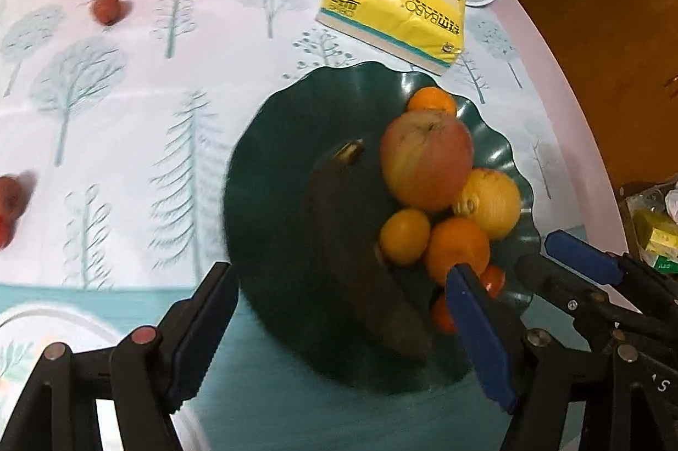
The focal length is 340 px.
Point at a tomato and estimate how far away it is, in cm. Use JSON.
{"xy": [493, 278], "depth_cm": 21.2}
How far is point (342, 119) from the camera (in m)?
0.251
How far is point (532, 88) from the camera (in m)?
0.367
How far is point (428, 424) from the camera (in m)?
0.190
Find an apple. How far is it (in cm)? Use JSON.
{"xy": [426, 149], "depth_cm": 20.1}
